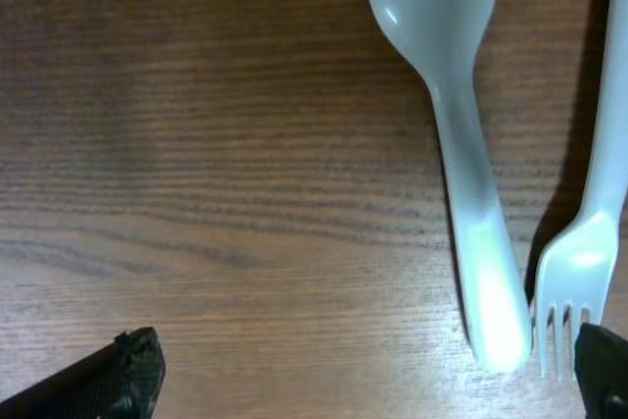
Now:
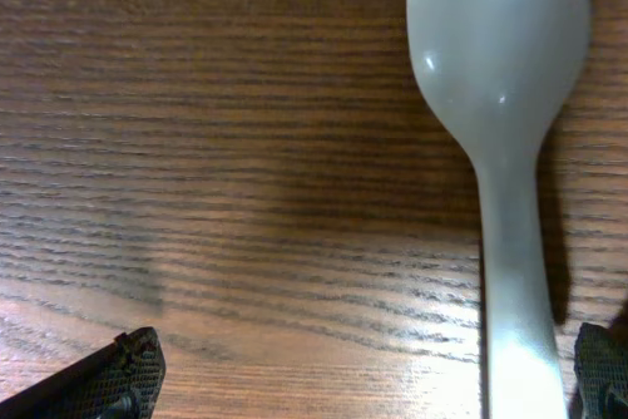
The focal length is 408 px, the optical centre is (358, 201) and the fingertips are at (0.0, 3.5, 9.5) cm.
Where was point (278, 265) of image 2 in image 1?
[285, 180]
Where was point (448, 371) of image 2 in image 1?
[426, 259]
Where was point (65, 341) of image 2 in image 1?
[121, 263]
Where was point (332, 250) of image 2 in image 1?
[326, 164]
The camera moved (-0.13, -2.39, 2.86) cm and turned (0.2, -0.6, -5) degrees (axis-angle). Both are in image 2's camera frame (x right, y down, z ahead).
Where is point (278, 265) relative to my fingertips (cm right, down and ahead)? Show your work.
Same point in image 1: (285, 180)
Lens distortion: small
Corrected for the turn = (285, 180) rotated by (-0.2, 0.6, 5) degrees = (291, 175)
Shift in y = 175 − 265 = -90 px
Pixels from centre = 175 − 201 = -26 px
Depth = (focal length × move down − pixels from centre × move ahead) ÷ shift = (408 × (-2.39) − (-26) × 2.86) ÷ (-90) = (-975.12 − (-74.36)) ÷ (-90) = -900.76 ÷ (-90) = 10.0 cm
Right of the camera = (x − centre x) × depth ÷ focal length = (278 − 358) × 10.0 ÷ 408 = -2.0 cm
Down from the camera = (y − centre y) × depth ÷ focal length = (265 − 201) × 10.0 ÷ 408 = 1.6 cm
From the fingertips = (right, down, depth) − fingertips = (-2.0, 1.6, 10.0) − (0.0, 3.5, 9.5) = (-2.0, -1.9, 0.5) cm
Between the fingers? maybe
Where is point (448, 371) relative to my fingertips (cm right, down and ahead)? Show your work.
Same point in image 1: (426, 259)
Lens distortion: small
Corrected for the turn = (426, 259) rotated by (-0.2, 0.6, 5) degrees = (425, 266)
Shift in y = 266 − 371 = -105 px
Pixels from centre = 266 − 201 = 65 px
Depth = (focal length × move down − pixels from centre × move ahead) ÷ shift = (408 × (-2.39) − 65 × 2.86) ÷ (-105) = (-975.12 − 185.9) ÷ (-105) = -1161.02 ÷ (-105) = 11.1 cm
Right of the camera = (x − centre x) × depth ÷ focal length = (448 − 358) × 11.1 ÷ 408 = 2.4 cm
Down from the camera = (y − centre y) × depth ÷ focal length = (371 − 201) × 11.1 ÷ 408 = 4.6 cm
From the fingertips = (right, down, depth) − fingertips = (2.4, 4.6, 11.1) − (0.0, 3.5, 9.5) = (2.4, 1.1, 1.6) cm
Between the fingers? maybe
